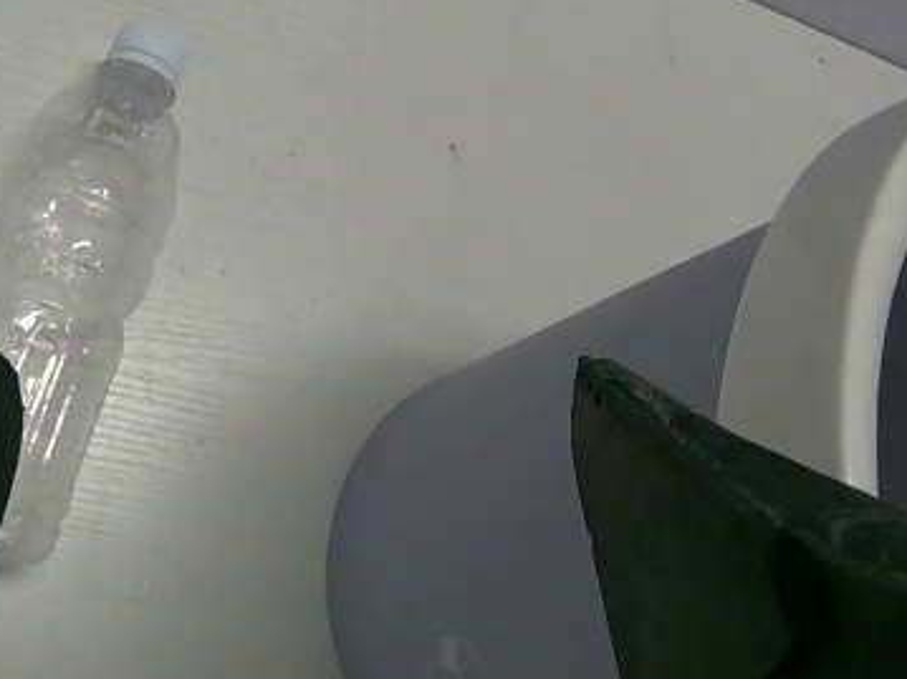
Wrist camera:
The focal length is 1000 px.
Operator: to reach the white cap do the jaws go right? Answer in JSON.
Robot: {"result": false}
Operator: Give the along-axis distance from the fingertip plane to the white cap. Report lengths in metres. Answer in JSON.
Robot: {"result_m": 0.235}
